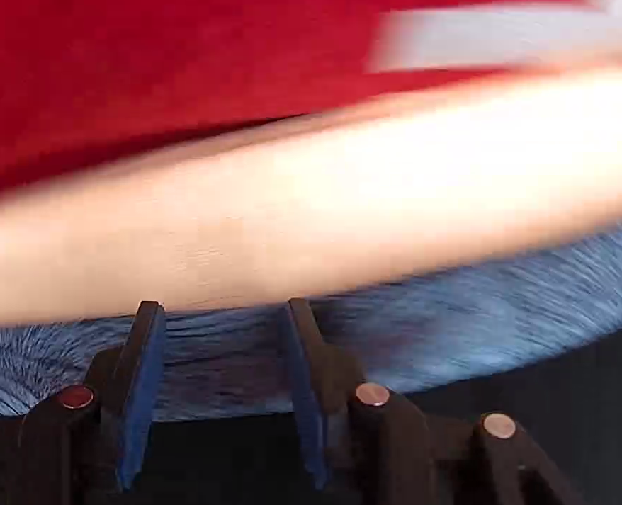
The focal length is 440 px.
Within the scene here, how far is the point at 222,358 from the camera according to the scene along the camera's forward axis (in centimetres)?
14.5

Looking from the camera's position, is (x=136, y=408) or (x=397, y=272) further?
(x=397, y=272)

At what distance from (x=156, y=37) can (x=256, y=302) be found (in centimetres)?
8.8

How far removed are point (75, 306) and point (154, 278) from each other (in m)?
0.034

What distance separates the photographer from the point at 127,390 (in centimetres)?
8.3

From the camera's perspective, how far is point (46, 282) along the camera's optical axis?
135 millimetres

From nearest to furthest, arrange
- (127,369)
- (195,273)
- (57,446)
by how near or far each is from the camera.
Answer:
(57,446), (127,369), (195,273)

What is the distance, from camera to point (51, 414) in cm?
6.8

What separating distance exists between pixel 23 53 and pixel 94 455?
103 millimetres

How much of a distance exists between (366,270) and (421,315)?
0.027 m

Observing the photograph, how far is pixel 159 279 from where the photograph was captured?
138 mm

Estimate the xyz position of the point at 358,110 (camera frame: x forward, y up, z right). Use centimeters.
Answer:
(12.7, 4.2, 1.5)

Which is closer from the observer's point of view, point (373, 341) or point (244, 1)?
point (244, 1)

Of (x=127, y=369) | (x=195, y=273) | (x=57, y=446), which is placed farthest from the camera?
(x=195, y=273)

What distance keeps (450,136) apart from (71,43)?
0.377 feet

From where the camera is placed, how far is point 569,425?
13.8 cm

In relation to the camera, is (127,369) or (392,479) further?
(127,369)

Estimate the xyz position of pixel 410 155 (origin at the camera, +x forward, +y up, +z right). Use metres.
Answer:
(0.131, 0.029, 0.032)

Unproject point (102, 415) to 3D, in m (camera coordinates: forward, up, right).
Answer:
(0.075, -0.034, -0.039)

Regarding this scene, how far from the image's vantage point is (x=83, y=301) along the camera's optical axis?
0.455 feet

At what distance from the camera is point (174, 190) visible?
0.423ft

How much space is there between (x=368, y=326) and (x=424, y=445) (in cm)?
7.6

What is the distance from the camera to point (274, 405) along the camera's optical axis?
0.147 metres
